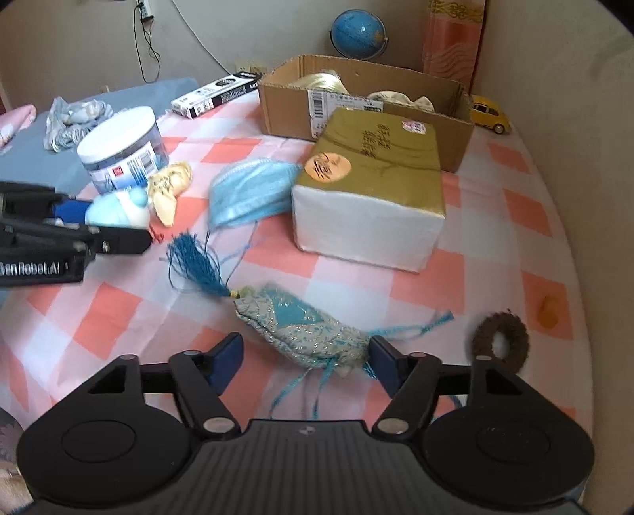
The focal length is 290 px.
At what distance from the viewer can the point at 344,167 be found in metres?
0.181

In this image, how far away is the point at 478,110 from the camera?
337 millimetres

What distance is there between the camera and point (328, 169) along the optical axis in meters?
0.180

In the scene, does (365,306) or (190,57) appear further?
(190,57)

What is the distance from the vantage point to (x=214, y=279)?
193mm

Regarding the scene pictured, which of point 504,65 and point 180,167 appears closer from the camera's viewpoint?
point 180,167

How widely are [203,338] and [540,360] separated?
0.236 metres

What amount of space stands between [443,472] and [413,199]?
152mm

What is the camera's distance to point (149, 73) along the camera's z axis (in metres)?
1.229

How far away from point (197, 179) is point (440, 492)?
1.016 ft

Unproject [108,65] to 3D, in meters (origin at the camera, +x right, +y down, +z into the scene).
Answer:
(-1.237, -1.281, 1.168)

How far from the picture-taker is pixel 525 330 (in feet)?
0.507

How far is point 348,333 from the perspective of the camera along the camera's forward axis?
13.8cm

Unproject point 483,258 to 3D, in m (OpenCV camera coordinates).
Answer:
(0.142, -0.011, 0.210)

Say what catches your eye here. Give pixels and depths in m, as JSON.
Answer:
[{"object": "checked tablecloth", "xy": [515, 206], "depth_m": 0.246}, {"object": "sachet", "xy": [301, 329], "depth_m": 0.138}, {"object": "gold tissue pack", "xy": [369, 190], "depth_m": 0.168}, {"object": "face mask", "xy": [250, 190], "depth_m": 0.218}, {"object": "tassel", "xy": [198, 264], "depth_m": 0.189}, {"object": "cardboard box", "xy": [396, 107], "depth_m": 0.238}]

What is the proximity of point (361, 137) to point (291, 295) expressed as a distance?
0.133m

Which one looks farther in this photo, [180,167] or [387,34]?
[387,34]

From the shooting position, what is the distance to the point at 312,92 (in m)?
0.255
